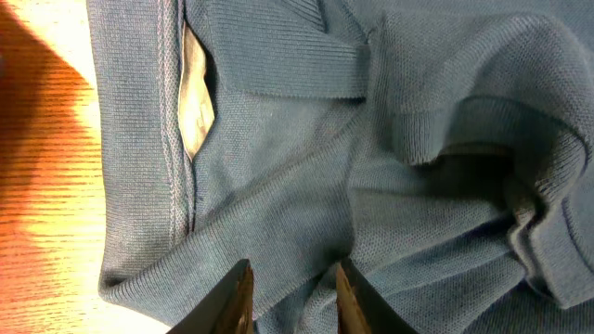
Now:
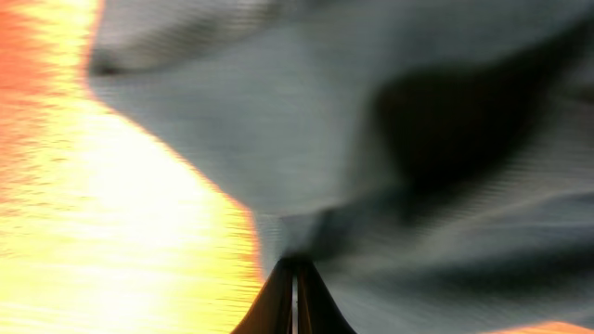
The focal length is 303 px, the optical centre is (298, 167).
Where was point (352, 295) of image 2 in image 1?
out of view
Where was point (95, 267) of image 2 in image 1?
out of view
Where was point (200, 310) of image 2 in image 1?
out of view
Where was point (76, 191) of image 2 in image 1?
out of view
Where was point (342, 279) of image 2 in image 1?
out of view
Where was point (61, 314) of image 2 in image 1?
out of view
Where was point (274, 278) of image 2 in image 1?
on the gripper
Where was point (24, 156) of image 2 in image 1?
out of view
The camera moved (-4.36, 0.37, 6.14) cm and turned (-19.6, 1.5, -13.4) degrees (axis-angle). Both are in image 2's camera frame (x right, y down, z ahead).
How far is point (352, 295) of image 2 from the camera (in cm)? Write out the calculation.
Match in image 1: out of view, so can't triangulate
Depth ≈ 11.8 cm
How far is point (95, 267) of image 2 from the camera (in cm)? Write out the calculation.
Match in image 1: out of view, so can't triangulate
Depth ≈ 11.2 cm
